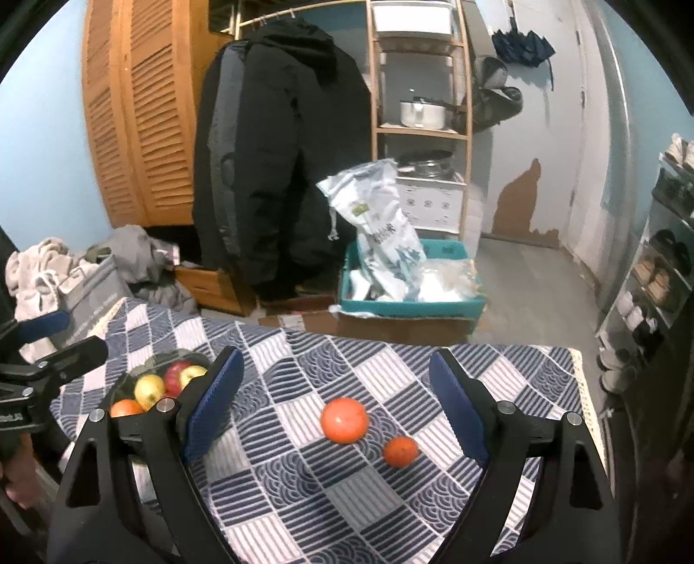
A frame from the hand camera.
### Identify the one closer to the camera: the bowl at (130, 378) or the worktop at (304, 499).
the worktop

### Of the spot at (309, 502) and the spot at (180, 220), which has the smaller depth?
the spot at (309, 502)

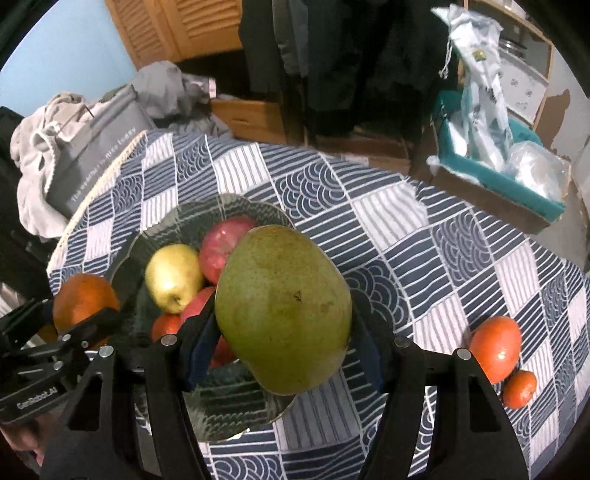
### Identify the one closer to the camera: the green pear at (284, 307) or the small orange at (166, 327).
the green pear

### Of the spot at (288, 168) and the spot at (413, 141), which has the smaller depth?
the spot at (288, 168)

